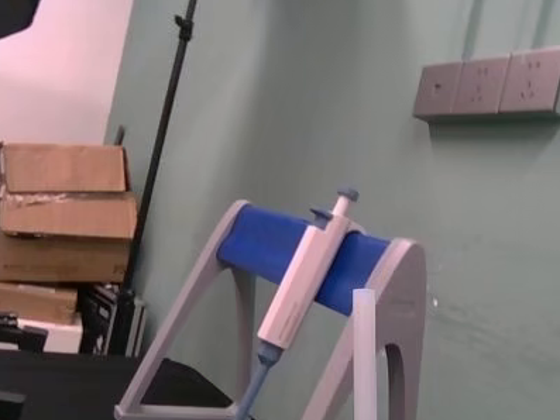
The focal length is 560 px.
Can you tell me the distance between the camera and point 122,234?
185.1 centimetres

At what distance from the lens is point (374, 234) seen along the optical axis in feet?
3.234

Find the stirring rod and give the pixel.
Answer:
(364, 402)

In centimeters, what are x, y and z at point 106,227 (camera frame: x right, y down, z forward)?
(-55.1, 6.0, 183.4)

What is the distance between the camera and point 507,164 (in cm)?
78.2

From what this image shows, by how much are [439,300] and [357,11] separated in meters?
0.652

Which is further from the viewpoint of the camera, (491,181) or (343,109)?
(343,109)

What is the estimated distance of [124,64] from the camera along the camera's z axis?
2627 mm

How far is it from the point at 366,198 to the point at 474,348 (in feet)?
1.209

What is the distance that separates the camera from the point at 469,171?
83.8cm

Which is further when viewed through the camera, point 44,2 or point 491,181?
point 44,2

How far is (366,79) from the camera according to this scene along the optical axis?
110.0 centimetres

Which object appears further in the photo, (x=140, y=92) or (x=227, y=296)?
(x=140, y=92)

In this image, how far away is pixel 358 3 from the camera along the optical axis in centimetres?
117.5

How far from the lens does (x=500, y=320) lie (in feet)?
2.410

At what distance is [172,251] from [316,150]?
73.7 cm

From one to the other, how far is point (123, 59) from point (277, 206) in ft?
5.528

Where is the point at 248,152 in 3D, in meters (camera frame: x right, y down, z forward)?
(-0.076, -0.144, 1.455)
